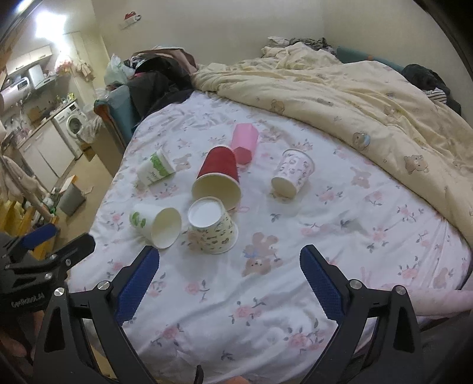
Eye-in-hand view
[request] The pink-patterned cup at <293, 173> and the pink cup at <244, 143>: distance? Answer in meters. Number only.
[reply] 0.148
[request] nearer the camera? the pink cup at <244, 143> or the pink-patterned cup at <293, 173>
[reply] pink-patterned cup
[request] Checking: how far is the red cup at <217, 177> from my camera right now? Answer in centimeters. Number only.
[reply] 29.0
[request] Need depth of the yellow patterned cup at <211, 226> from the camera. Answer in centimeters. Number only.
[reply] 24.1
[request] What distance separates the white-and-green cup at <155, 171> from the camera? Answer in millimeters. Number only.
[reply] 391
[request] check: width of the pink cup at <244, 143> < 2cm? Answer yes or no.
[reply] no
